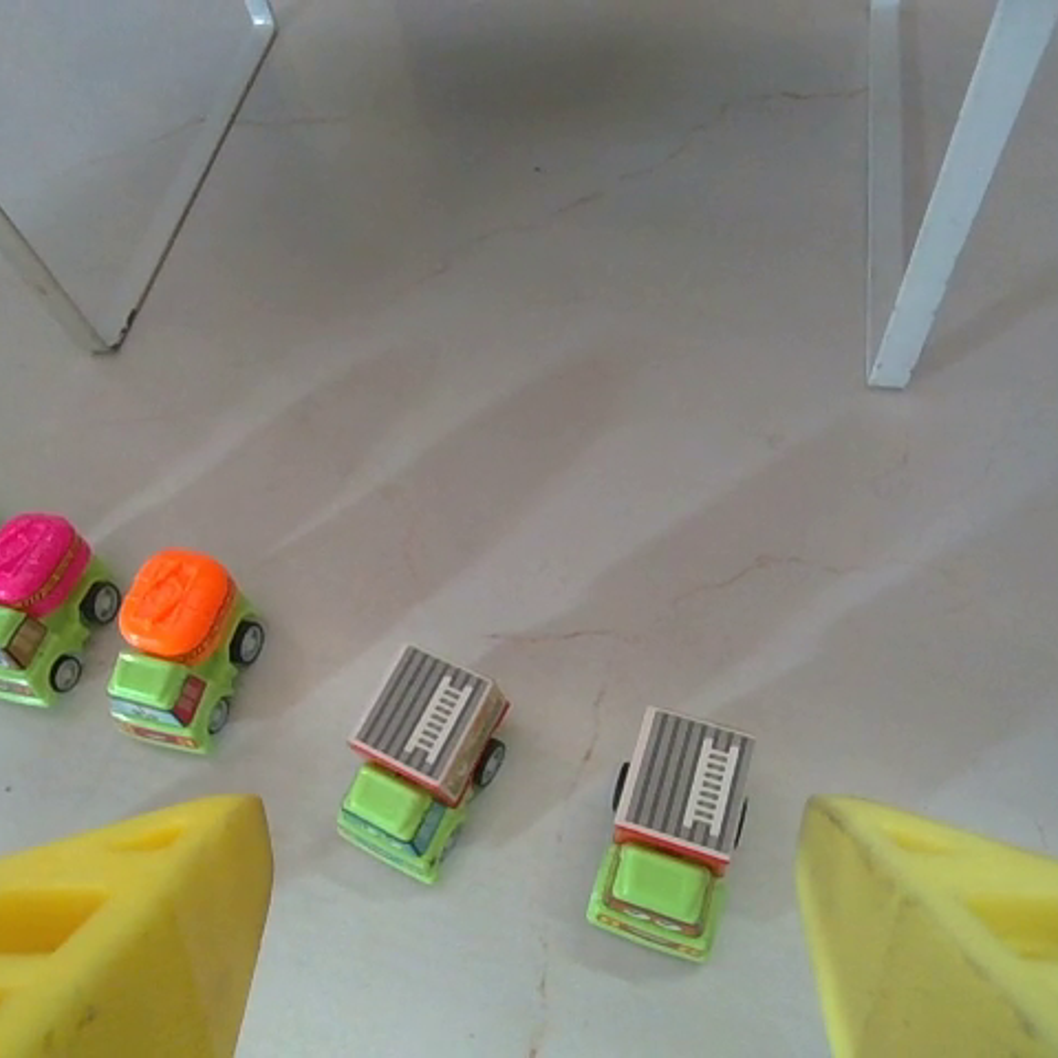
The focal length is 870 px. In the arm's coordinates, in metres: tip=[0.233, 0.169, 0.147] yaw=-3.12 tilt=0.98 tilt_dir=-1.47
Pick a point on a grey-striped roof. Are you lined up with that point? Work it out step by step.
Grey-striped roof: pixel (686, 787)
Going straight down, the gripper lands at: (595, 937)
Gap right in the picture ≈ 0.023 m
Gap up in the picture ≈ 0.028 m
Picture right, in the arm's axes = (cos(yaw), sin(yaw)) = (cos(-3.12), sin(-3.12)) = (-1.000, -0.022)
Picture up, in the arm's axes = (-sin(yaw), cos(yaw)) = (0.022, -1.000)
Move = gap right * picture right + gap up * picture up = 0.023 * (-1.000, -0.022) + 0.028 * (0.022, -1.000) = (-0.022, -0.029) m
Target = tip + move = (0.233, 0.169) + (-0.022, -0.029) = (0.211, 0.140) m
Distance to move = sqrt((-0.022)^2 + (-0.029)^2) = 0.036 m
Lined up (within 0.02 m)? 0.036 >= 0.02, so no
